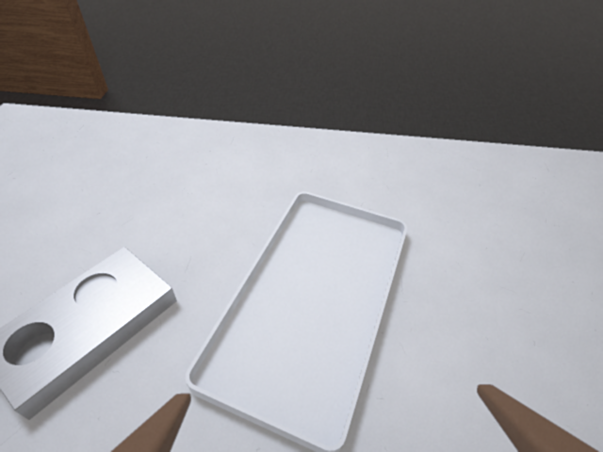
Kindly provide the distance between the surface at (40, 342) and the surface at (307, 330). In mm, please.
roughly 178mm
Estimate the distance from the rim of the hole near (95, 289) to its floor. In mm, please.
roughly 4mm
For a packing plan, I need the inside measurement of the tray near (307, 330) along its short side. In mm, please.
roughly 97mm
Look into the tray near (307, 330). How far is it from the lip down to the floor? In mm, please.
roughly 10mm
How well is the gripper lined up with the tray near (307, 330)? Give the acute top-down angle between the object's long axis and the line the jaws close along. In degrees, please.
roughly 67°
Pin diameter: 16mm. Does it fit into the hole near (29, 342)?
yes
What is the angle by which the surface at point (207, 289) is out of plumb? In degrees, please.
roughly 90°
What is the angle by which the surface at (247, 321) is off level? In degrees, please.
roughly 0°
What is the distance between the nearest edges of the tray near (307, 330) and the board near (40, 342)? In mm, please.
roughly 40mm
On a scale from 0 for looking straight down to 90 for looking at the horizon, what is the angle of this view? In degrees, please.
roughly 43°
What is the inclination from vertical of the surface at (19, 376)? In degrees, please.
roughly 90°
